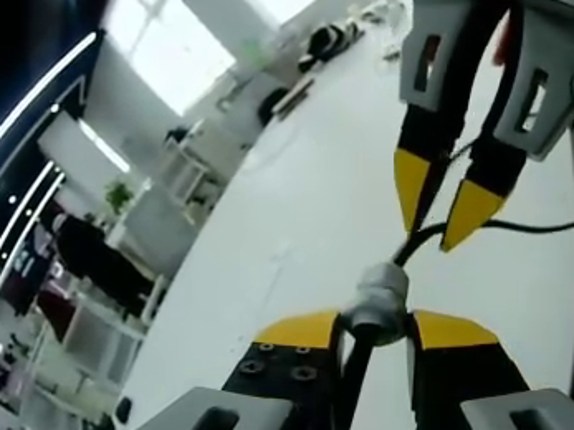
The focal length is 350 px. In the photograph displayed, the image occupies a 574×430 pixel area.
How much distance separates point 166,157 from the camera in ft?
10.867

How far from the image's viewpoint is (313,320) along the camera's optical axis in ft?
0.352

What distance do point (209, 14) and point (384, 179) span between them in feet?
9.720

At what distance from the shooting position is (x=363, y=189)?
2.265 ft

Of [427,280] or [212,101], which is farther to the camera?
[212,101]

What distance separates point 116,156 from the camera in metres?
5.387

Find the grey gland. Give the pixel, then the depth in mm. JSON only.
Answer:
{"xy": [371, 298], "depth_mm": 112}

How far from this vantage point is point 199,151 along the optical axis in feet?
11.310

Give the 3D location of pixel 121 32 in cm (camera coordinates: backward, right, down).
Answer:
(-352.5, -216.4, -203.9)

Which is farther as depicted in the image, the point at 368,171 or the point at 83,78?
the point at 83,78

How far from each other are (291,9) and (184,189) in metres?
1.960

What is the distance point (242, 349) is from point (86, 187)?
5.202m

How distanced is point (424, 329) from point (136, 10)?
13.658ft

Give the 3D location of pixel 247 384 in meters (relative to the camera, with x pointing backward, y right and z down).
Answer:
(-0.073, -0.011, 0.038)

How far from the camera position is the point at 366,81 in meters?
1.022

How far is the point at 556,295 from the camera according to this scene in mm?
291

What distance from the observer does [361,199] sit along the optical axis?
67.7 cm
